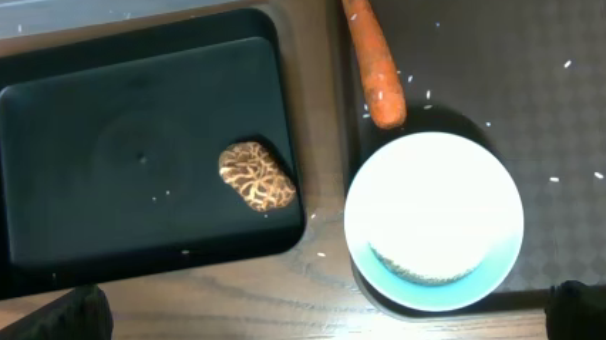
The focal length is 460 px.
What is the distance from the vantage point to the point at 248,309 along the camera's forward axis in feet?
1.227

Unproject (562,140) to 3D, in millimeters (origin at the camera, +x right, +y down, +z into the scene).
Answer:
(200, -23, 343)

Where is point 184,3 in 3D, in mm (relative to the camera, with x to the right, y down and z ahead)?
(-97, -137, 377)

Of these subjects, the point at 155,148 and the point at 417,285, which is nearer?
the point at 417,285

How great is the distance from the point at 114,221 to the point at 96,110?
0.312ft

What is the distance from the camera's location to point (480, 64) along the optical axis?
0.354m

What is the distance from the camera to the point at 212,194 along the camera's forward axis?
0.380 metres

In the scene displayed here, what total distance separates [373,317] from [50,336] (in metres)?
0.308

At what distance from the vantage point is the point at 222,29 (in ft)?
1.225

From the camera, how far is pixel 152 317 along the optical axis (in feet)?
1.263

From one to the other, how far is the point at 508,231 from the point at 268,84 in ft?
0.702

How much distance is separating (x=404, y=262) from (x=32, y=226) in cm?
30.9

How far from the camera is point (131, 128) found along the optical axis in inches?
15.45

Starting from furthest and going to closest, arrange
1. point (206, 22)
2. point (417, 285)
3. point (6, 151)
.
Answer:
point (6, 151) > point (206, 22) > point (417, 285)

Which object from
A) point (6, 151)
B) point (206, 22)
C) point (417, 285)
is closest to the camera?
point (417, 285)

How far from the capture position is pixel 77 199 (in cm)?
39.6

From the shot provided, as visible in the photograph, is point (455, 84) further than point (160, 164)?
No

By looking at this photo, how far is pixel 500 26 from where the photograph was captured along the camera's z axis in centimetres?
35.3

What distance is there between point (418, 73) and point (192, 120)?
188 mm

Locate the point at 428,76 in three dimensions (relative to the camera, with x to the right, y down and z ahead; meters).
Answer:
(0.100, -0.075, 0.359)

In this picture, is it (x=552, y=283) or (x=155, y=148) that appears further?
(x=155, y=148)

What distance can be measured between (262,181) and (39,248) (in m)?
0.203

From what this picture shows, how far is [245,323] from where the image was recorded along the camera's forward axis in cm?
37.4
